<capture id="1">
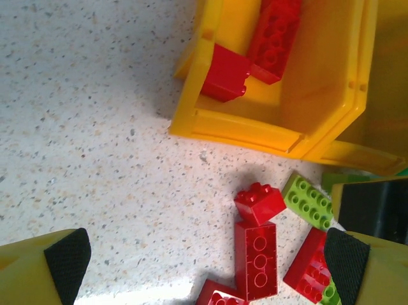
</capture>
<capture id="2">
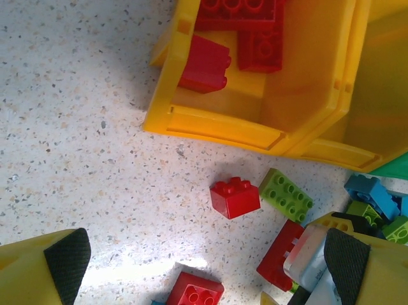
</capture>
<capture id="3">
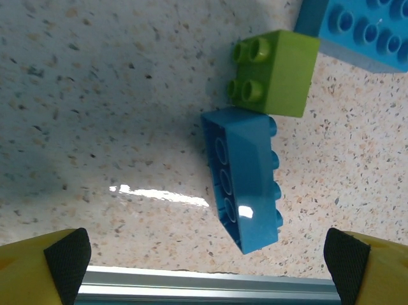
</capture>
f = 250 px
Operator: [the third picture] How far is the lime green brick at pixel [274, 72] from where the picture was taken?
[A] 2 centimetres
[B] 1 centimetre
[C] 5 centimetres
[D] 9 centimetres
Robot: D
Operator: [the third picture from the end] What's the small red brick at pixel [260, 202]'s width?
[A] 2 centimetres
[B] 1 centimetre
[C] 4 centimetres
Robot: C
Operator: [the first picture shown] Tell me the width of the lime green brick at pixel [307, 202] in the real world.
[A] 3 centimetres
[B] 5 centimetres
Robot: A
